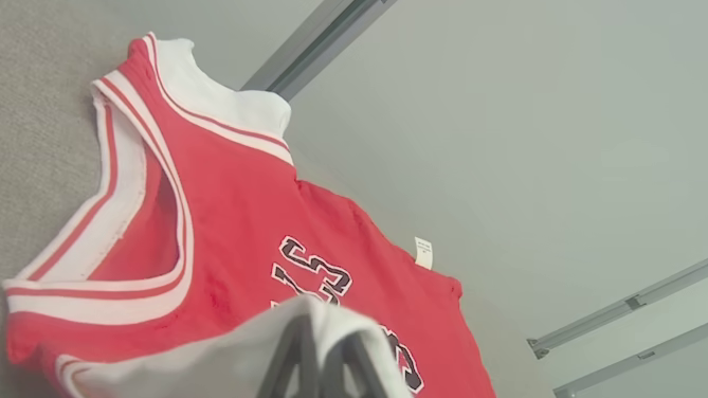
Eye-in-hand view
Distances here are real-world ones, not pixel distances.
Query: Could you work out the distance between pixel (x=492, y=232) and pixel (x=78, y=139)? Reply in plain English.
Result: Just about 0.903m.
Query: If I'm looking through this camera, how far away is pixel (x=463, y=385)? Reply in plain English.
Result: 0.437m, roughly.
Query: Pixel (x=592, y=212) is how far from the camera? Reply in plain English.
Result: 1.054m, roughly.
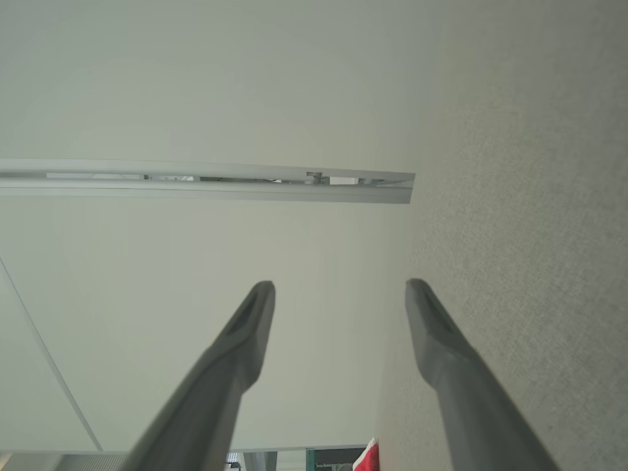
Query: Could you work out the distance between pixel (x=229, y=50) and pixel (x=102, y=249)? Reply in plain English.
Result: Just about 0.526m.
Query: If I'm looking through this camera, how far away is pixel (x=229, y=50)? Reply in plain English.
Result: 0.630m, roughly.
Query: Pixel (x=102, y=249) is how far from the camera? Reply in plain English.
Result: 0.783m, roughly.
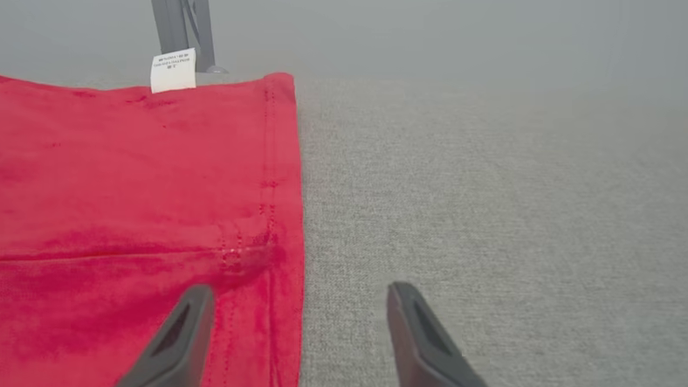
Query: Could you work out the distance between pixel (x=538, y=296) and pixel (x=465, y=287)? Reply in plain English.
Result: Just about 0.026m.
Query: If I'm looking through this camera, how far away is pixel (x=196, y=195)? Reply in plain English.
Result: 0.171m, roughly.
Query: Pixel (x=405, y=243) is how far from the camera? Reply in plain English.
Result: 0.176m, roughly.
